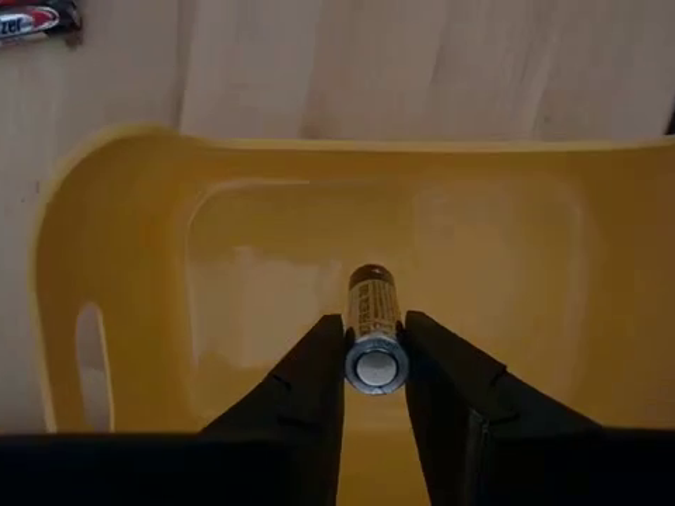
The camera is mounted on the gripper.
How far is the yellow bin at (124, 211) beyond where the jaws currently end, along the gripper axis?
For the fingertips to be even with the yellow bin at (124, 211), the arm must advance 4.4 centimeters.
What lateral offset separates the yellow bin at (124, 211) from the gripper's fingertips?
To be in line with the yellow bin at (124, 211), the fingertips should slide 7.3 centimeters to the left.
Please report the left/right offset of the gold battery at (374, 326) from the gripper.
The side-to-side move that centers the gripper on the gold battery at (374, 326) is 0.1 centimeters to the right.
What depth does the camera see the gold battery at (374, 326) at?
The photo places the gold battery at (374, 326) at a depth of 9.6 centimeters.
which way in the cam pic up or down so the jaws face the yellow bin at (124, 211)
In image space, the end effector points at the yellow bin at (124, 211) after moving up.
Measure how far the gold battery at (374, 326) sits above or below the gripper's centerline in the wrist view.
For the arm to point straight at the gold battery at (374, 326), its up/down shift in the gripper's own frame is 0.9 centimeters up.
